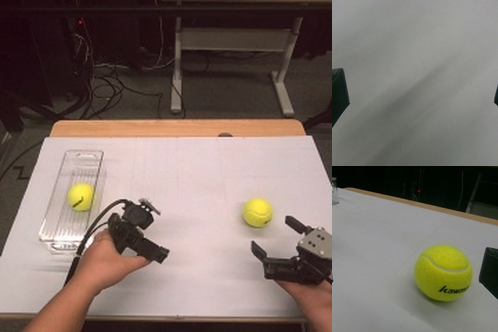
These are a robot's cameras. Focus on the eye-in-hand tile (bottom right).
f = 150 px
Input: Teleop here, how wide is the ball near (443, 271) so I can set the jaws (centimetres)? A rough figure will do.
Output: 6 cm
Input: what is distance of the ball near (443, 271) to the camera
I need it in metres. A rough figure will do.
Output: 0.15 m
